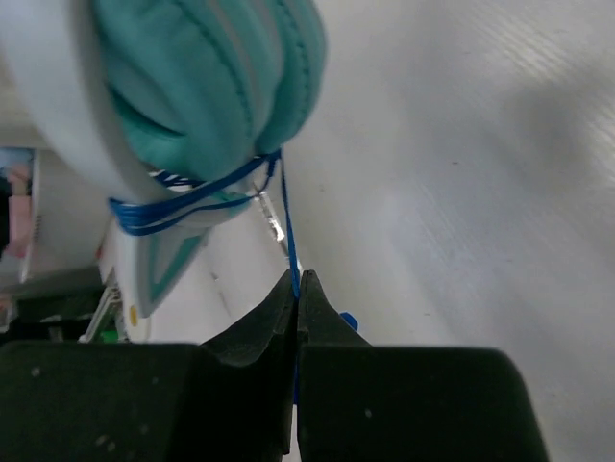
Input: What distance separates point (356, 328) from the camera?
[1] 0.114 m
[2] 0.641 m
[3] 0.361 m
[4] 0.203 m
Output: [3] 0.361 m
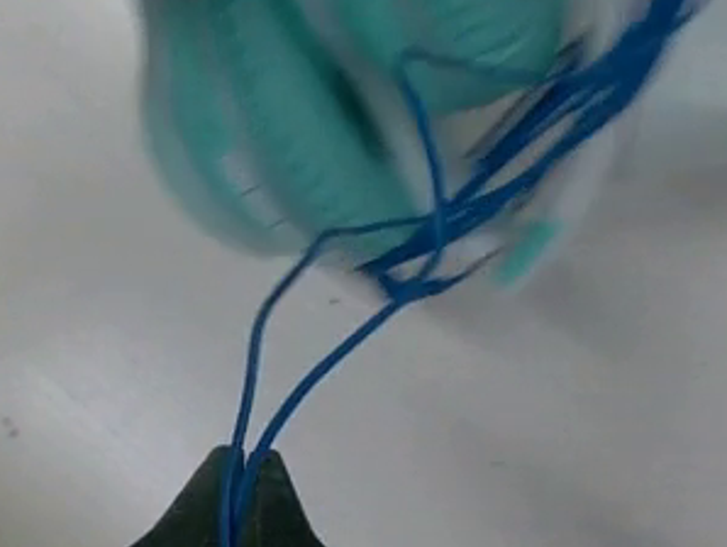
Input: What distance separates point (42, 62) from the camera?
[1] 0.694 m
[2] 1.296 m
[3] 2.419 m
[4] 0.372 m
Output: [4] 0.372 m
